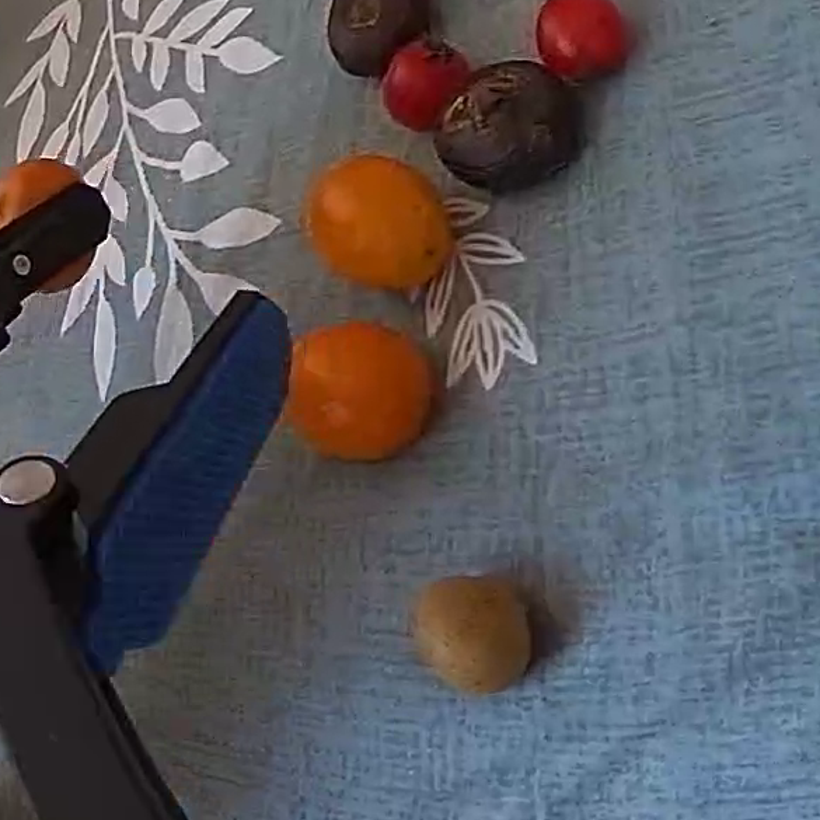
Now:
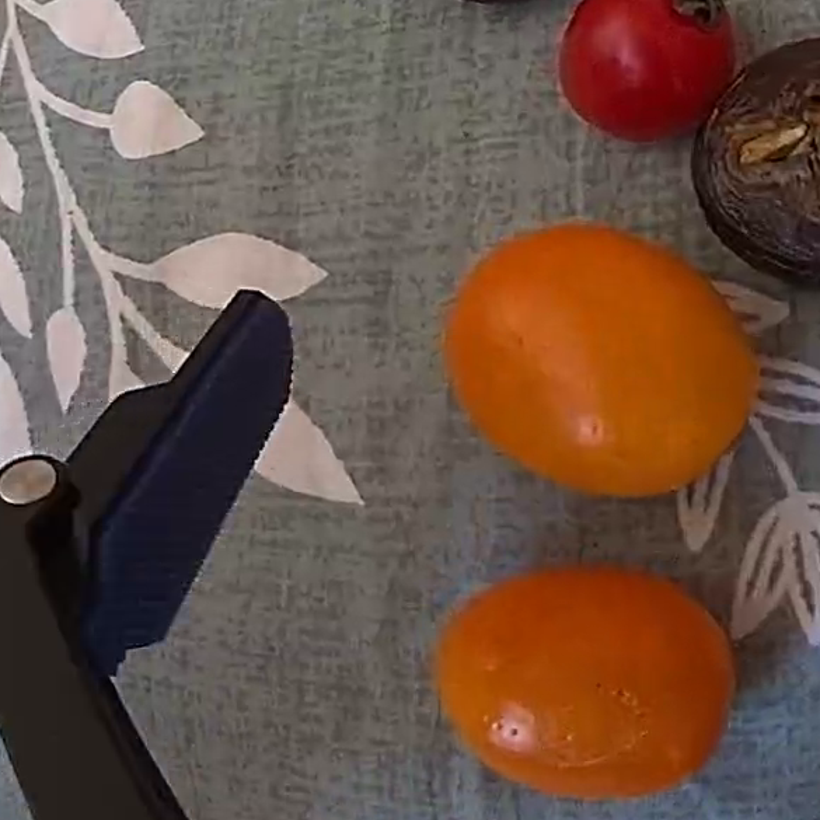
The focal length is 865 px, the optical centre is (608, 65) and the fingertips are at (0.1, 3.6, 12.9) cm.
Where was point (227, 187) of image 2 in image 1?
[238, 186]
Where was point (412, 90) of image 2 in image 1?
[331, 123]
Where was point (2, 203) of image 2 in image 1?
[114, 219]
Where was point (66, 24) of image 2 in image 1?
[157, 118]
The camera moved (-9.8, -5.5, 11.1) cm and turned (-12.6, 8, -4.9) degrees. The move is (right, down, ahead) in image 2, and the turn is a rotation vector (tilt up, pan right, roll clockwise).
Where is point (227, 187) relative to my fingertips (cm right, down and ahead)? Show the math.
Match in image 1: (238, 186)
Lens distortion: noticeable, but triangulation still works here
With the camera's turn undone = (238, 186) rotated by (12.6, -8, 4.9) degrees = (85, -43)
Shift in y = -43 - 187 = -230 px
Pixels from centre = -43 - 65 = -108 px
Depth = (focal length * move down - pixels from centre * move ahead) / shift = (865 * (-5.5) - (-108) * 11.1) / (-230) = (-4757.5 - (-1198.8)) / (-230) = -3558.7 / (-230) = 15.5 cm
Right of the camera ~ -7.4 cm
Down from the camera ~ 2.4 cm
From the fingertips = (right, down, depth) - fingertips = (-7.4, 2.4, 15.5) - (0.1, 3.6, 12.9) = (-7.5, -1.2, 2.6) cm
Between the fingers? no
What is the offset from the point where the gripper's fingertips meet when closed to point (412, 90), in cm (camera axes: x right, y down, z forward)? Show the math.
Match in image 1: (331, 123)
Lens distortion: too large to triangulate
Depth by eye ~ 16.0 cm
Right of the camera = (x - centre x) * depth / focal length = (412 - 608) * 16.0 / 865 = -3.6 cm
Down from the camera = (y - centre y) * depth / focal length = (90 - 65) * 16.0 / 865 = 0.5 cm
From the fingertips = (right, down, depth) - fingertips = (-3.6, 0.5, 16.0) - (0.1, 3.6, 12.9) = (-3.7, -3.1, 3.1) cm
Between the fingers? no
